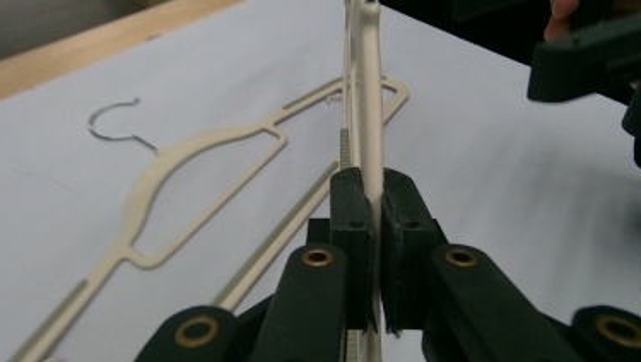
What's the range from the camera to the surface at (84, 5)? The camera is 62.8 in from the surface at (84, 5).
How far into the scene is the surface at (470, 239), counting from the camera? Its depth is about 10.6 in.
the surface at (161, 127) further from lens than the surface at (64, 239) yes
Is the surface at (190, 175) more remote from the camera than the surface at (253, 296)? yes
